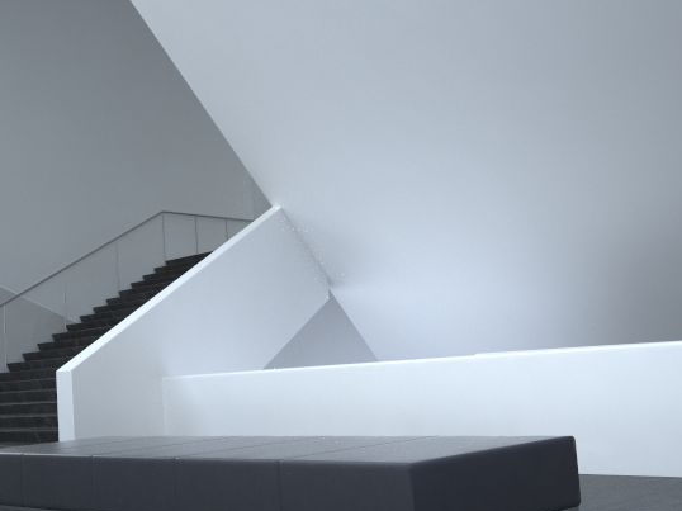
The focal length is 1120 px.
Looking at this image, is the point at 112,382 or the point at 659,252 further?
the point at 112,382

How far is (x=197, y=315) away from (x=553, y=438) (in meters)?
9.48

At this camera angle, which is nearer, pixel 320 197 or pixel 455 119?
pixel 455 119

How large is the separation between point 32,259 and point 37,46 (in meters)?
4.28

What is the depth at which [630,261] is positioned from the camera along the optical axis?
13.5 metres

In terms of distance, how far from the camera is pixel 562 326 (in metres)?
16.1

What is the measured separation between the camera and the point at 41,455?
365 inches

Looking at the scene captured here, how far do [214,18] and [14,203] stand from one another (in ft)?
27.9

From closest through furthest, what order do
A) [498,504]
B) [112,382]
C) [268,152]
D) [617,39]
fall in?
[498,504] < [617,39] < [112,382] < [268,152]

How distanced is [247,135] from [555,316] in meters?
5.31

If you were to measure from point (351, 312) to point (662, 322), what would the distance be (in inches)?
300

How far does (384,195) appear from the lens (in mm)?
15981

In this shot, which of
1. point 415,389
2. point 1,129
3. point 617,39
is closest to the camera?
point 617,39

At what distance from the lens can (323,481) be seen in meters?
6.65

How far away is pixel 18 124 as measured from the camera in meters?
21.7

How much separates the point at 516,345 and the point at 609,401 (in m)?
8.06

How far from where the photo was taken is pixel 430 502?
619 cm

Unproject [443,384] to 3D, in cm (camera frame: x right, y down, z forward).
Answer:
(101, 127, 1109)

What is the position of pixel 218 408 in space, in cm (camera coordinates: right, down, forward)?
(-150, 188, 1393)

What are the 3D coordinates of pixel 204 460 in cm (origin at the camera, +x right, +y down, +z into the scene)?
(-91, 137, 755)

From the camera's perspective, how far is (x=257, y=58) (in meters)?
14.8

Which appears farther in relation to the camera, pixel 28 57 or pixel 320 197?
pixel 28 57

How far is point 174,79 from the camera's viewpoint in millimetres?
25781
